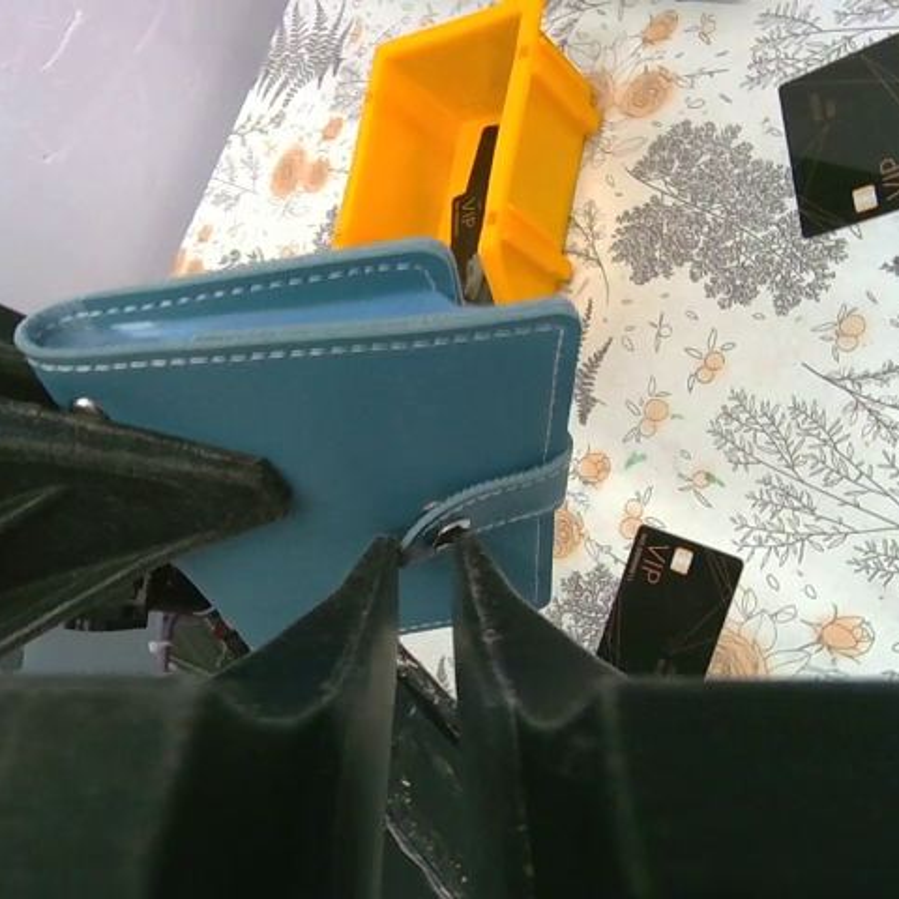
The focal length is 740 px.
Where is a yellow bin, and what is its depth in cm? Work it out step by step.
Location: (463, 75)
Edge pixels: (365, 116), (576, 164)
Size in the image = √((576 - 365)² + (164 - 116)²) = 216 px
Actual size ≈ 12.9 cm
Distance from the camera = focal length · actual size / size in the image = 740 · 12.9 / 216 = 44.2 cm
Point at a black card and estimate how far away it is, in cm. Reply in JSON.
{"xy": [851, 113], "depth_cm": 33.7}
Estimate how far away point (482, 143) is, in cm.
47.1
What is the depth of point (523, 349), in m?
0.11
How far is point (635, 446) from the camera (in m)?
0.38
